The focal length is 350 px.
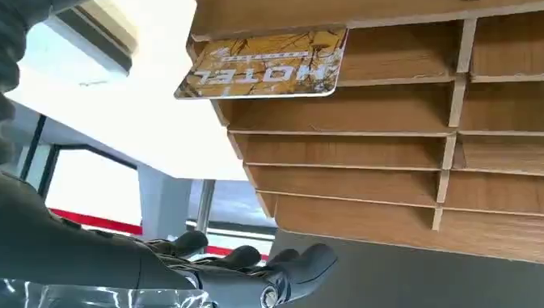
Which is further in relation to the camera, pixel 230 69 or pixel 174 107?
pixel 174 107

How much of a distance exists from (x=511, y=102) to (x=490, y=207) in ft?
0.187

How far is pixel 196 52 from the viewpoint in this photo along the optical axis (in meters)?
0.147

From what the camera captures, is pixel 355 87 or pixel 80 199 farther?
pixel 80 199

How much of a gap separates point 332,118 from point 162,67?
0.715ft

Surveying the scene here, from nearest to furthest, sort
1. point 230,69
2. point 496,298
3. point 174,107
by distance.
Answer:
point 230,69 → point 496,298 → point 174,107

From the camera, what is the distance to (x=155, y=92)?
37.8 cm

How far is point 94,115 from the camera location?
46.3cm

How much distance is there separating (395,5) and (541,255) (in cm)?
15.6

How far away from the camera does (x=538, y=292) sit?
270 mm

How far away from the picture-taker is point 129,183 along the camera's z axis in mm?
3698

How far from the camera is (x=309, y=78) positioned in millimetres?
108

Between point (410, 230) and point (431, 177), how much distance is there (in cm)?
3.8

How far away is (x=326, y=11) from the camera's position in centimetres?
12.6

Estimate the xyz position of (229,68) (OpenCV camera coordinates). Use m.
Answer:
(-0.015, -0.030, 0.123)

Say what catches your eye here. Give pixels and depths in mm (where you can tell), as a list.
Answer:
- card (267, 63): 120 mm
- box (407, 143)

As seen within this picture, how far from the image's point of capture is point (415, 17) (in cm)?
11.7

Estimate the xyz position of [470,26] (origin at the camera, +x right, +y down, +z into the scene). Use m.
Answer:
(0.063, -0.041, 0.117)
